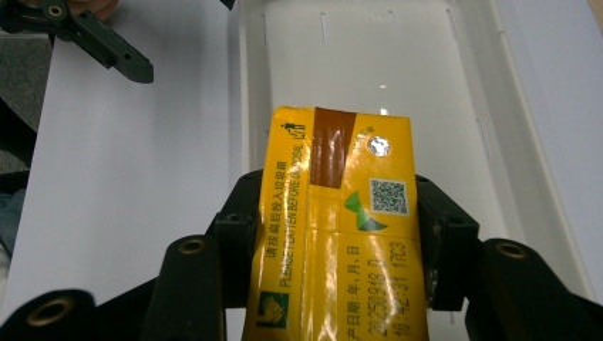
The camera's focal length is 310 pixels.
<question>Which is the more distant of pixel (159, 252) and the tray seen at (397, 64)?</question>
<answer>tray seen at (397, 64)</answer>
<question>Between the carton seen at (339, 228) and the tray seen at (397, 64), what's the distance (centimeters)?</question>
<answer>23.5</answer>
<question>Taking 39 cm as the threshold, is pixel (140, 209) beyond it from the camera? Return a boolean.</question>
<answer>False</answer>
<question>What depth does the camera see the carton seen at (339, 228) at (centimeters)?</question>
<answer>7.6</answer>
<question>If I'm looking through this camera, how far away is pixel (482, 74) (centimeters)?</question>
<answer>25.9</answer>
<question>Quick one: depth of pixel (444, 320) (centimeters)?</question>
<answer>20.5</answer>
